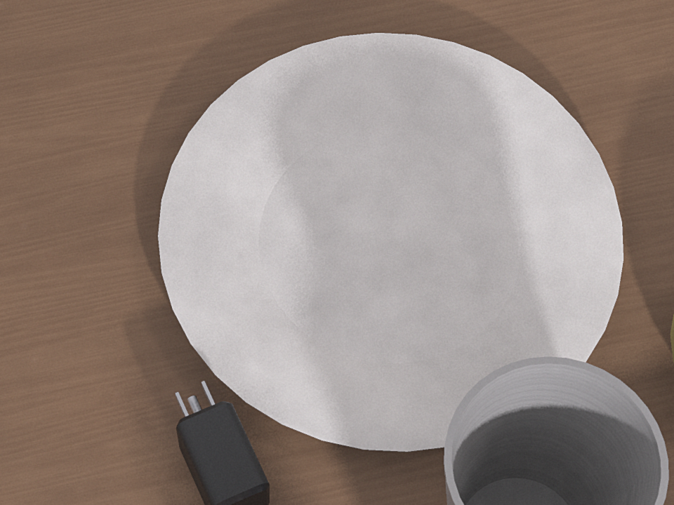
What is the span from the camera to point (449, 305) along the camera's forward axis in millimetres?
774

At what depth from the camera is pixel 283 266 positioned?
30.72 inches

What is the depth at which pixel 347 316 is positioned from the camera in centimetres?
77.0

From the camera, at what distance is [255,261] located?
2.558 ft

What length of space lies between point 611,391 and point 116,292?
0.831 feet

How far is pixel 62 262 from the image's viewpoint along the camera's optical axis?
0.782 metres

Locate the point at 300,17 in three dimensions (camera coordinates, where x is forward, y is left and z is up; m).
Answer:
(0.846, 0.019, 0.123)

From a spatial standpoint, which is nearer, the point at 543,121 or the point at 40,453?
the point at 40,453

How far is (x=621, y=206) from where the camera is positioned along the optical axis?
0.805m

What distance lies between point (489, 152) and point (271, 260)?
12.3 centimetres

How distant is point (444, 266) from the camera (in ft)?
2.568

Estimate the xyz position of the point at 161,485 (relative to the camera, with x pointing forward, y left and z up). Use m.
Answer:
(0.736, 0.080, -0.106)

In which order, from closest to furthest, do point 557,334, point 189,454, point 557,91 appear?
point 189,454 → point 557,334 → point 557,91

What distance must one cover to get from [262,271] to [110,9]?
0.565 feet

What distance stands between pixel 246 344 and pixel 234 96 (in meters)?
0.131

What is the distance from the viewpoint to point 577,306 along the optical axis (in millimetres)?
765

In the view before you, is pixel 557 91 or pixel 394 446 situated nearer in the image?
pixel 394 446
